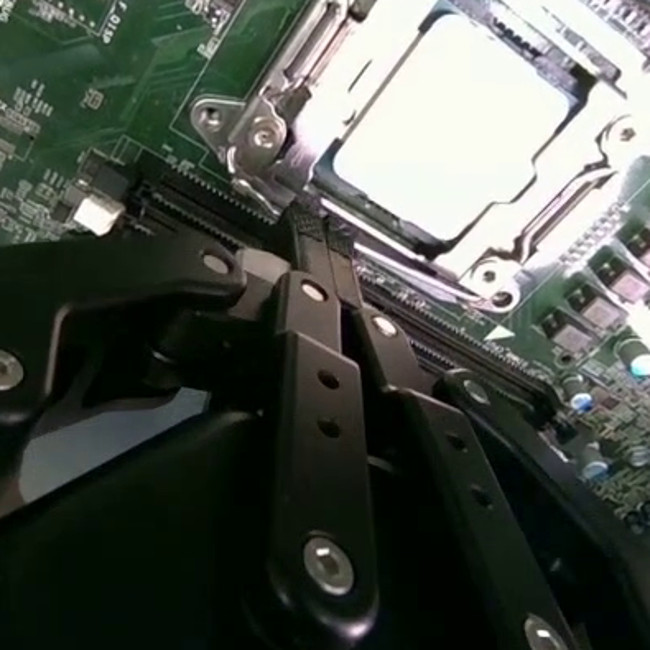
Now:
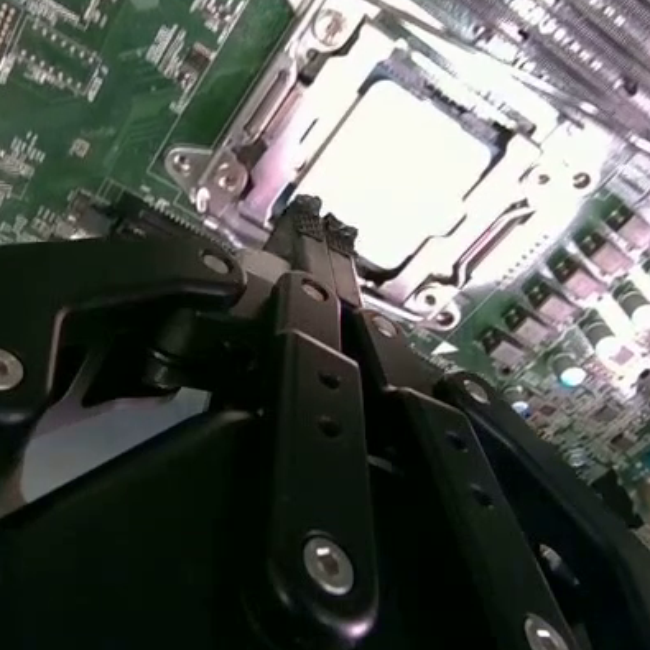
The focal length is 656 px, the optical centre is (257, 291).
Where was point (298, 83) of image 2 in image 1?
[349, 18]
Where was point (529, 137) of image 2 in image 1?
[613, 84]
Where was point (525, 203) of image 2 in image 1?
[604, 164]
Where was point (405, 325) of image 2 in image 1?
[458, 305]
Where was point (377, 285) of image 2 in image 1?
[429, 260]
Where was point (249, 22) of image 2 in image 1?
out of view
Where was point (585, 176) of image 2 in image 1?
out of view
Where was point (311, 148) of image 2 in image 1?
[362, 97]
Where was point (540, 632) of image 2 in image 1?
on the gripper
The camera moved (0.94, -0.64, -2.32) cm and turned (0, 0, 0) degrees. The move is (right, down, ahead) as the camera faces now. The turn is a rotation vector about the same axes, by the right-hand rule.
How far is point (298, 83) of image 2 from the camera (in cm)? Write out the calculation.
In image 1: (349, 18)
Lens distortion: small
Corrected for the turn = (349, 18) rotated by (0, 0, 0) degrees = (349, 18)
Parallax in y = 18 − 83 = -65 px
Pixels from centre = 18 − 291 = -273 px
Depth = (focal length × move down − pixels from centre × move ahead) / parallax = (656 × (-0.64) − (-273) × (-2.32)) / (-65) = (-419.84 − 633.36) / (-65) = -1053.2 / (-65) = 16.2 cm
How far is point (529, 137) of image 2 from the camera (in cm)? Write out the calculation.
In image 1: (613, 84)
Lens distortion: small
Corrected for the turn = (613, 84) rotated by (0, 0, 0) degrees = (613, 84)
Parallax in x = 613 − 529 = 84 px
Pixels from centre = 613 − 257 = 356 px
Depth = (focal length × move right − pixels from centre × move ahead) / parallax = (656 × 0.94 − 356 × (-2.32)) / 84 = (616.64 − (-825.92)) / 84 = 1442.56 / 84 = 17.2 cm
